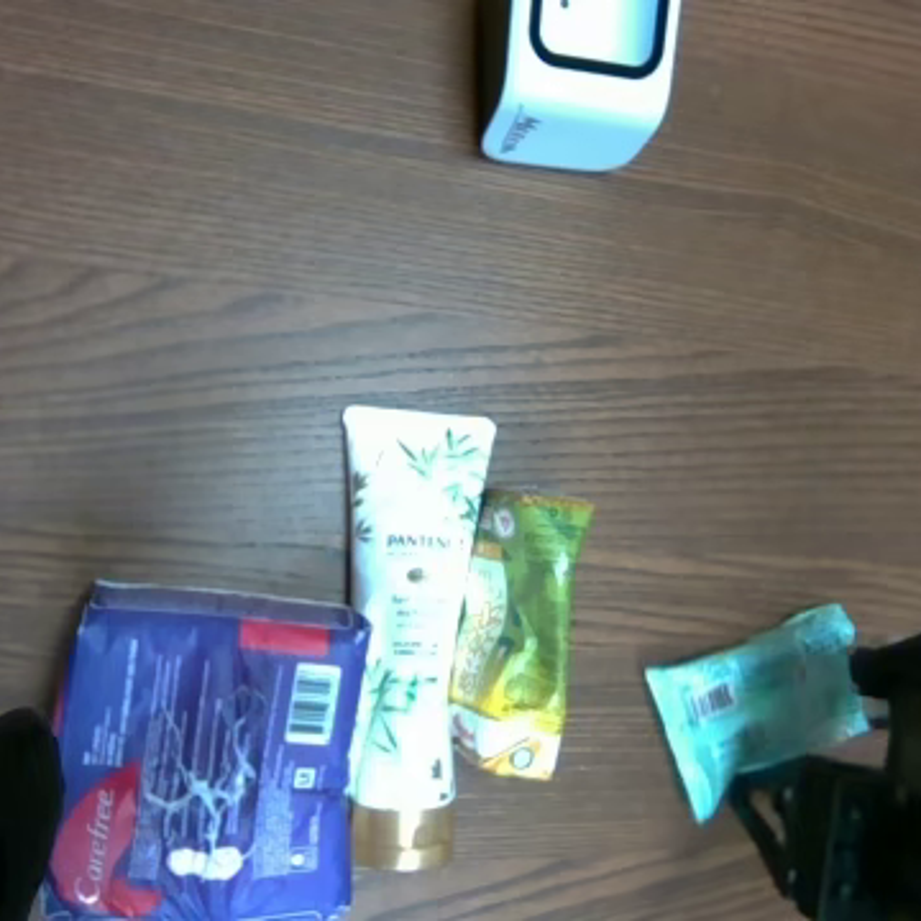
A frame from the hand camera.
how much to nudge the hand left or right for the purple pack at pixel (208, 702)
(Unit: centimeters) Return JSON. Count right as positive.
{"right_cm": -11.1}
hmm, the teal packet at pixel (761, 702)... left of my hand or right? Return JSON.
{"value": "right"}
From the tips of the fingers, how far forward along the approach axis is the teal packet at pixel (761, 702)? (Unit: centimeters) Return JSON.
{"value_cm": 29.7}
